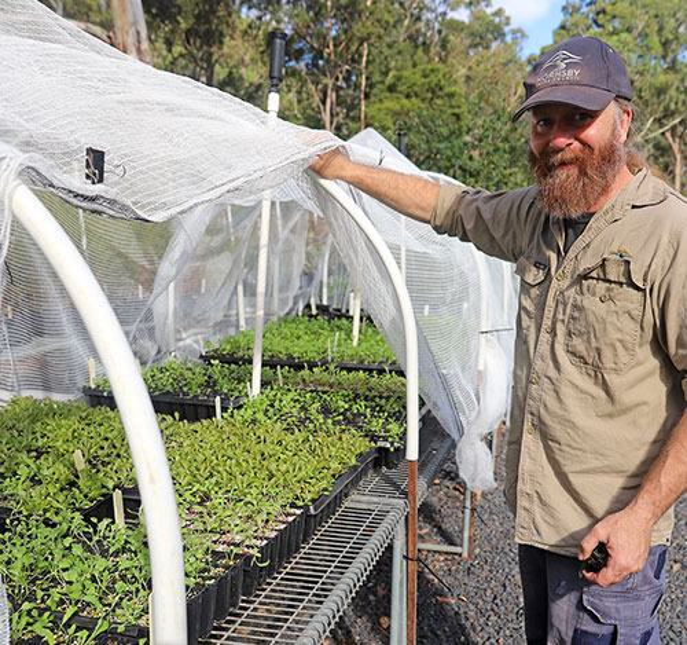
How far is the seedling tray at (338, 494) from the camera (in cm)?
218.8
